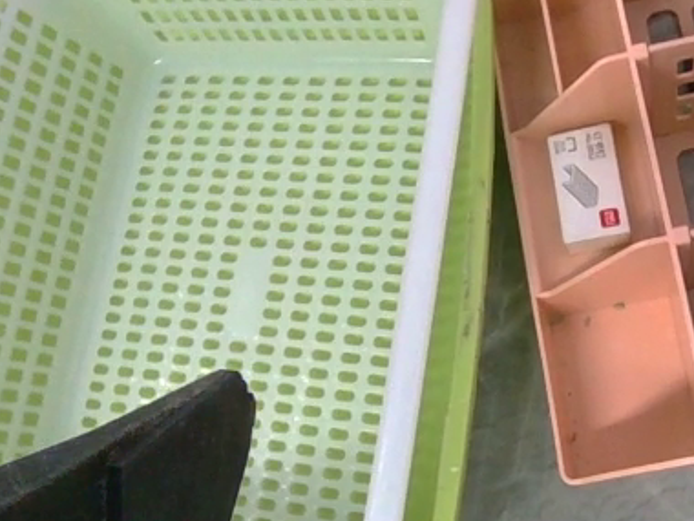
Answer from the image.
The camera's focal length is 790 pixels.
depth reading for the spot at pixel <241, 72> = 48.4 cm.
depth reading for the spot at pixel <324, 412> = 40.5 cm.
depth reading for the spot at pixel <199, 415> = 13.3 cm.
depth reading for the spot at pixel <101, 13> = 47.4 cm.
